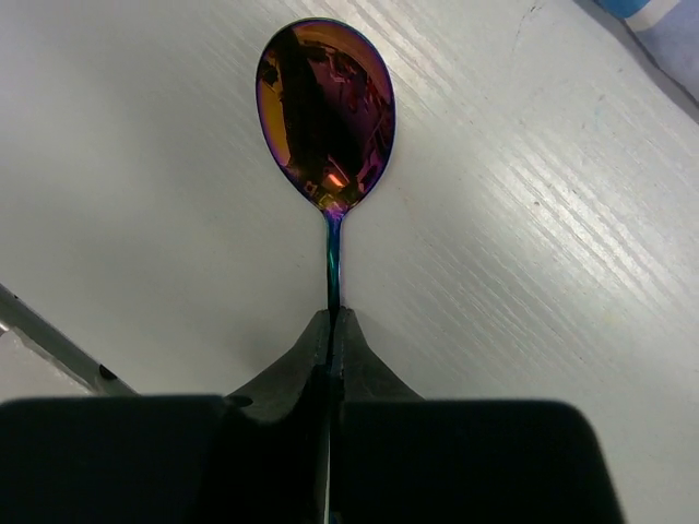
So how far away from us is the point at <600, 384> in this picture? I need it in inches. No need to be exact. Number only.
Answer:
6
Is an iridescent spoon visible? Yes or no?
Answer:
yes
